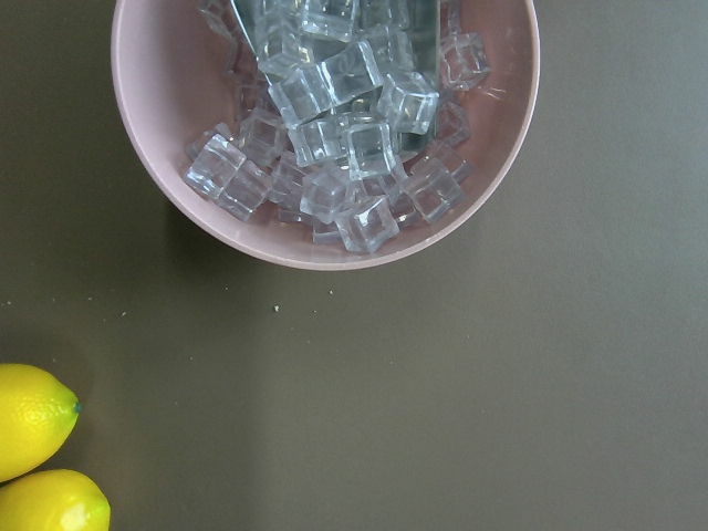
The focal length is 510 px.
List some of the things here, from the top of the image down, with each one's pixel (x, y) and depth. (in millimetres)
- clear ice cube: [393, 50]; 253 mm
- clear ice cube: [464, 62]; 286 mm
- clear ice cube: [353, 72]; 245 mm
- pink bowl: [169, 85]; 274 mm
- clear ice cube: [304, 94]; 252 mm
- clear ice cube: [408, 102]; 247 mm
- clear ice cube: [453, 120]; 296 mm
- clear ice cube: [261, 136]; 280 mm
- clear ice cube: [316, 141]; 257 mm
- clear ice cube: [370, 146]; 254 mm
- clear ice cube: [219, 159]; 270 mm
- clear ice cube: [430, 186]; 268 mm
- clear ice cube: [248, 189]; 277 mm
- clear ice cube: [329, 189]; 263 mm
- clear ice cube: [364, 227]; 262 mm
- yellow lemon: [38, 413]; 292 mm
- yellow lemon: [52, 500]; 293 mm

